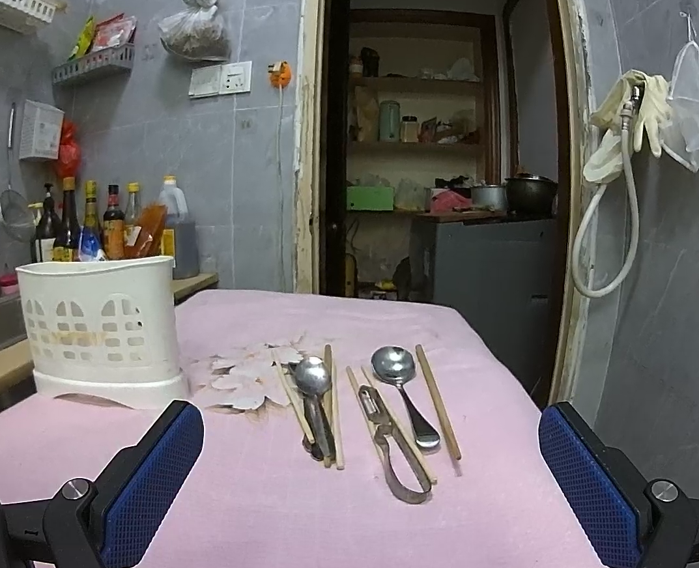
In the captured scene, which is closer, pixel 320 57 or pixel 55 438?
pixel 55 438

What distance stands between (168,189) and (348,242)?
1420 mm

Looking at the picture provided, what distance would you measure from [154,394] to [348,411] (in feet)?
0.564

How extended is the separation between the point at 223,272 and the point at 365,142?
55.10 inches

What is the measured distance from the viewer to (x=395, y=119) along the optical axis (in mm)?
2107

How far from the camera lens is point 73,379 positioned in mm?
302

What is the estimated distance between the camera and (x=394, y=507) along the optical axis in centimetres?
20.6

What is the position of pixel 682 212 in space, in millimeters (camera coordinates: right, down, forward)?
(690, -152, 611)

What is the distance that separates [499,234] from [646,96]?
0.726m

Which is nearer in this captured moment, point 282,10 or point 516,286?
point 282,10

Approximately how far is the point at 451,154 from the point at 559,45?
4.187 ft

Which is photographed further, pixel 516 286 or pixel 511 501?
pixel 516 286

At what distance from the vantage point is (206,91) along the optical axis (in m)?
0.903

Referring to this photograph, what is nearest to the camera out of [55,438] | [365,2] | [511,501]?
[511,501]

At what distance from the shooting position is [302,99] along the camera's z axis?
0.907 m

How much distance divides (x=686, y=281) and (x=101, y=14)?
1.739 m

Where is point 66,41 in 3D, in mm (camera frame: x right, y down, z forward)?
(-881, -744, 830)

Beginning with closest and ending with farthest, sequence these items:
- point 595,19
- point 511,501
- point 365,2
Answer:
1. point 511,501
2. point 595,19
3. point 365,2

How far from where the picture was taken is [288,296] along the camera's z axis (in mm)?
695

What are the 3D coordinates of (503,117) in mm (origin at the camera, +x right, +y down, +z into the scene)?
(826, -904, 1921)

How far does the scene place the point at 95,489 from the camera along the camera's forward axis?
0.064 m

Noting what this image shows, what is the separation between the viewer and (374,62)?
6.691 feet

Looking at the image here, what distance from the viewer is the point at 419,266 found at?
1.570 metres
